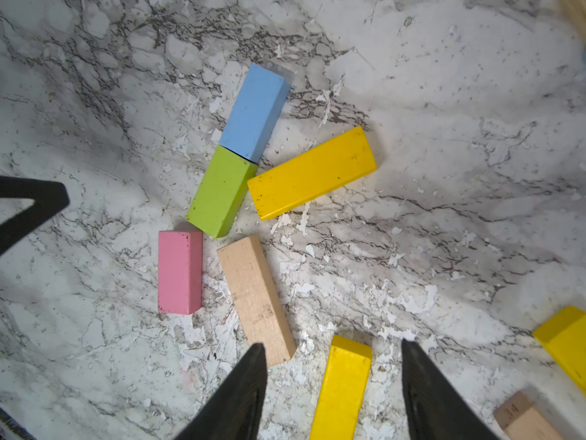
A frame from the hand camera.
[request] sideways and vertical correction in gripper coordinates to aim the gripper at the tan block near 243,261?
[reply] 64 mm to the left; 22 mm down.
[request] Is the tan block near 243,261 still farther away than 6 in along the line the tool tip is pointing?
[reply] No
